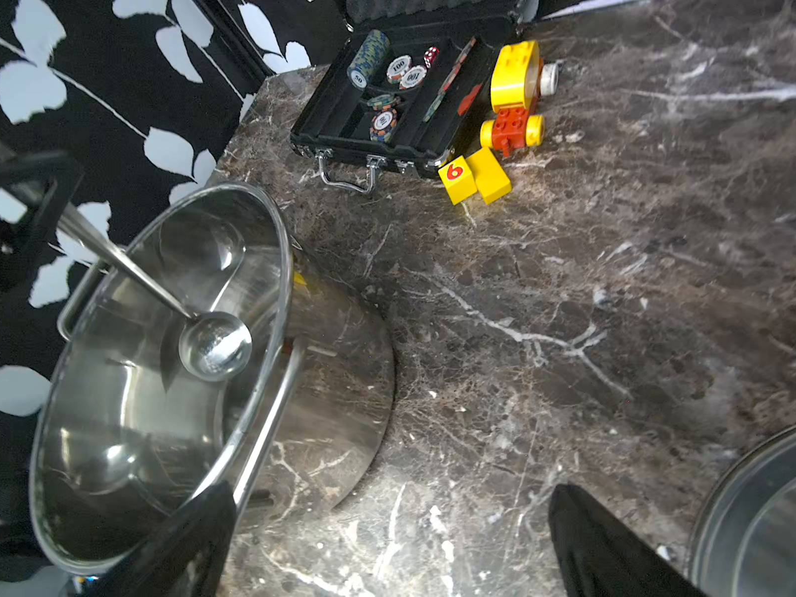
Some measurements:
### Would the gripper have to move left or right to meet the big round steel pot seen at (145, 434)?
left

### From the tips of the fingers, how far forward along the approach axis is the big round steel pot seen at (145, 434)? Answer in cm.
approximately 16.2 cm

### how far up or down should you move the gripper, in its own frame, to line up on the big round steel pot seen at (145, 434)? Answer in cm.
down 14.6 cm

